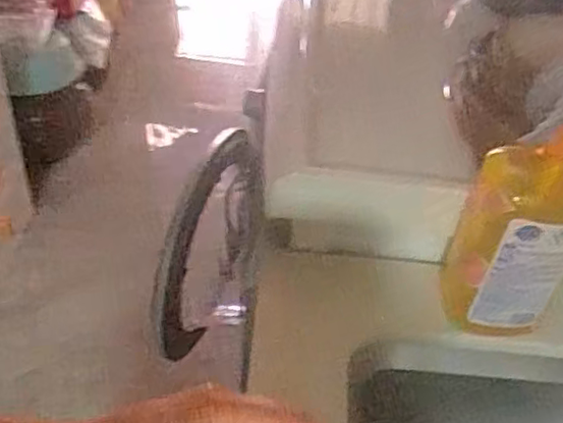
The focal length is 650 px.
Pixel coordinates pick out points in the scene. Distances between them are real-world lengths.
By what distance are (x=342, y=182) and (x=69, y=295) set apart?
4.079 feet

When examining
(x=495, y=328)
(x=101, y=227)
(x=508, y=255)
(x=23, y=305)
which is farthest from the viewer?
(x=101, y=227)

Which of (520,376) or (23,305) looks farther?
(23,305)

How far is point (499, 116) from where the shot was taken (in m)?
0.72

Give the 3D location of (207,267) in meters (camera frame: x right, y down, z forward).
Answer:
(-0.143, 0.108, 1.260)

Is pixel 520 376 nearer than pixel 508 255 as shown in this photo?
No

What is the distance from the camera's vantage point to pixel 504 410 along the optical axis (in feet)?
2.42

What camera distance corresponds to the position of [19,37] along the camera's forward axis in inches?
68.71

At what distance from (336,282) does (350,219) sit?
108mm

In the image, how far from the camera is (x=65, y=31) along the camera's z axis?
6.201 ft

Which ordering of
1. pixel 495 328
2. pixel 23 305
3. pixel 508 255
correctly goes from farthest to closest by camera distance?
1. pixel 23 305
2. pixel 495 328
3. pixel 508 255

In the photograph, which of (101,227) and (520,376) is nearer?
(520,376)

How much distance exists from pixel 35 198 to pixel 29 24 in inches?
18.96

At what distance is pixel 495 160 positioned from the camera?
2.033 feet

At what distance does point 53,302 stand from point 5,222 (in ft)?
0.82

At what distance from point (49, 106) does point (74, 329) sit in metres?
0.66

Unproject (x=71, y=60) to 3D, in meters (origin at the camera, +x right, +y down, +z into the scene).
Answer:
(-0.593, -0.426, 1.860)

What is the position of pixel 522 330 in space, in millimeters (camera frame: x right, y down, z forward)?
(255, 126, 678)

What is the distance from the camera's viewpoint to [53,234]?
182.7 cm

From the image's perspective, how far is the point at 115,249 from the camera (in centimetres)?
185.0

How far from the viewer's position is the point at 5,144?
169.4cm

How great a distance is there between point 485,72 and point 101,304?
1295 mm

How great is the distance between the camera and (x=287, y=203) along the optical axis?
2.295ft
